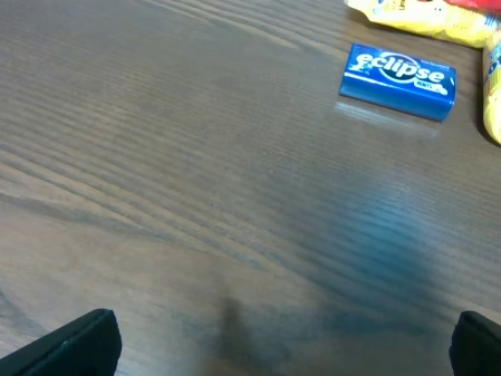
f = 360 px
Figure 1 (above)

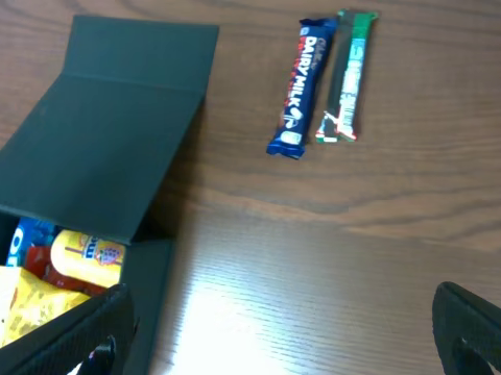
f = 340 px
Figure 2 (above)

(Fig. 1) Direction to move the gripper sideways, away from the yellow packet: left.
